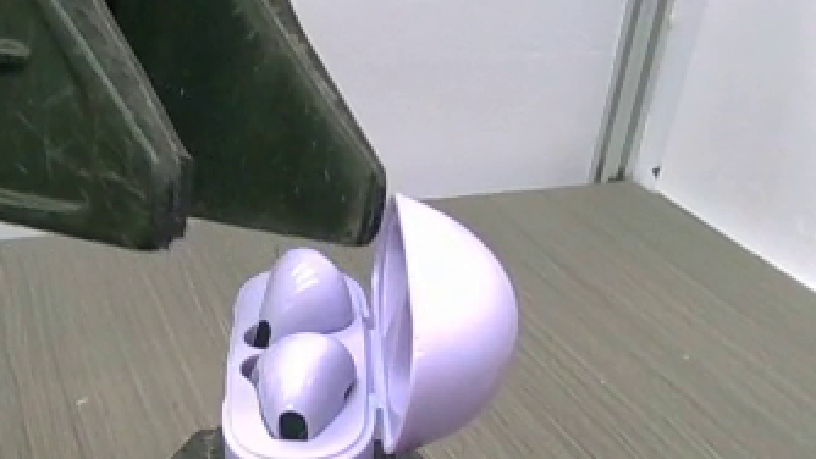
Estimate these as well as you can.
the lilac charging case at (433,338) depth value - 120 millimetres
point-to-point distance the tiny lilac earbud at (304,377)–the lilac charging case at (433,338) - 18 millimetres
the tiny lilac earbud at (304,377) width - 13 millimetres
